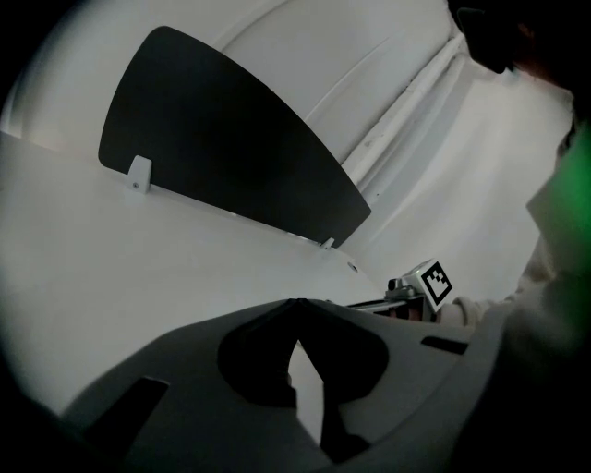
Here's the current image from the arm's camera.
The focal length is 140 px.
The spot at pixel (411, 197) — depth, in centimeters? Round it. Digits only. 70
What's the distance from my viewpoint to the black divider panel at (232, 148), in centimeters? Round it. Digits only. 21
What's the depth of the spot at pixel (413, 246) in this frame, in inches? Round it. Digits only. 27
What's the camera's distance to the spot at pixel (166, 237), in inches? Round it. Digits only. 7
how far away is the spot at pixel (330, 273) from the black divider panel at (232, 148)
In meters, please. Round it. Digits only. 0.44
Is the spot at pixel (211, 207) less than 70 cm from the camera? Yes.
